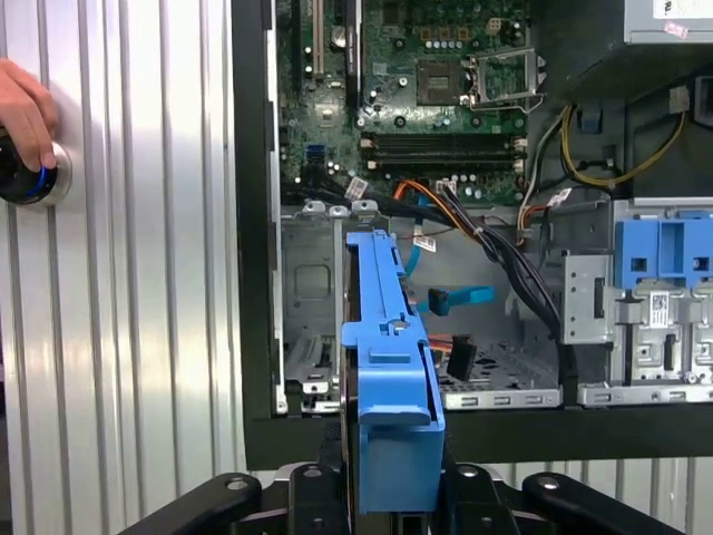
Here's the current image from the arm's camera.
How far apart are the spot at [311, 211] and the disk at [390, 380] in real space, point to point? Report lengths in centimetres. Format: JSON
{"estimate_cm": 20.1}
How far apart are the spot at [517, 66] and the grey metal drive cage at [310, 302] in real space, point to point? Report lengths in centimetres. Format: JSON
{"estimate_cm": 31.2}
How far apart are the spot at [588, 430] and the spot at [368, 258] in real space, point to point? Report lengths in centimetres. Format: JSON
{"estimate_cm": 21.4}
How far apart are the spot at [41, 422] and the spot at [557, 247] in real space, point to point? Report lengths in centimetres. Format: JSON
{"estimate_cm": 53.9}
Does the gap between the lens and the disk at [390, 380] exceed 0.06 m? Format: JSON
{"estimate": true}
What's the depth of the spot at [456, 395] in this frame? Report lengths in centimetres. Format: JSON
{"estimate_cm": 29.5}
